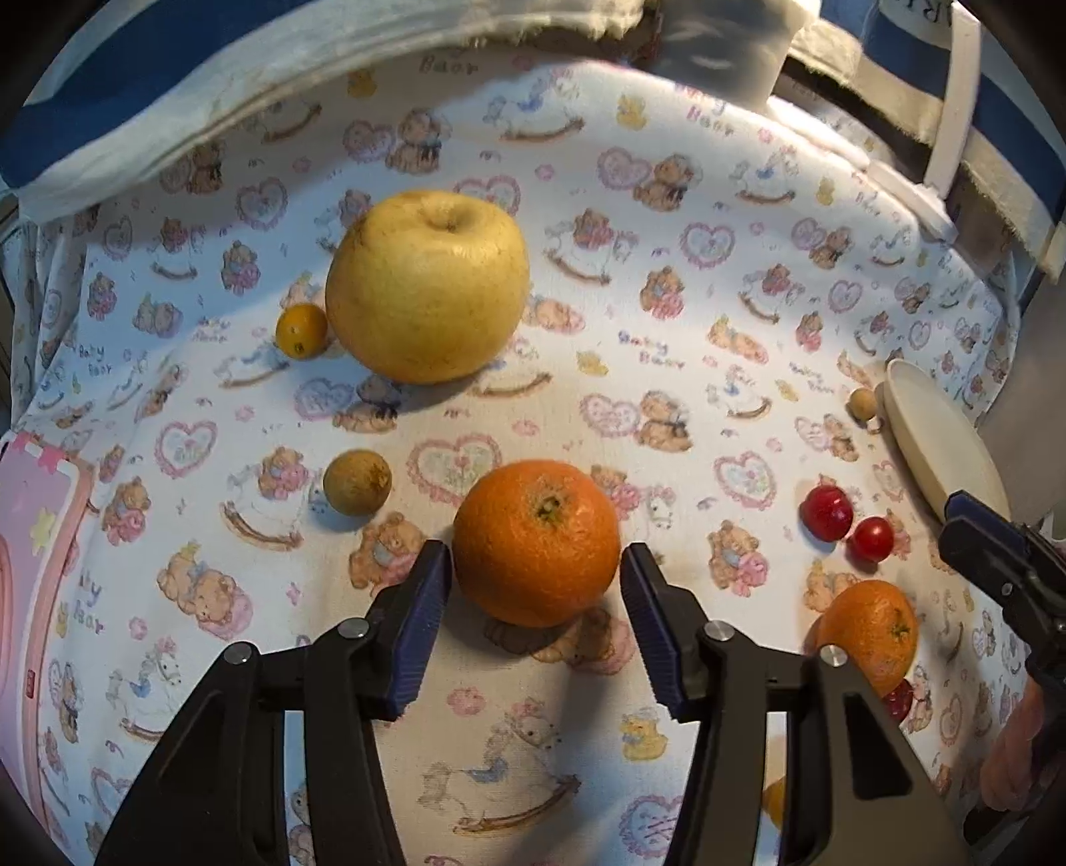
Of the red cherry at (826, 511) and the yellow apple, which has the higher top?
The yellow apple
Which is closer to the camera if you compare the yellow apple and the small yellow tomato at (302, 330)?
The yellow apple
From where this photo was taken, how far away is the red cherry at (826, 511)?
About 5.9 inches
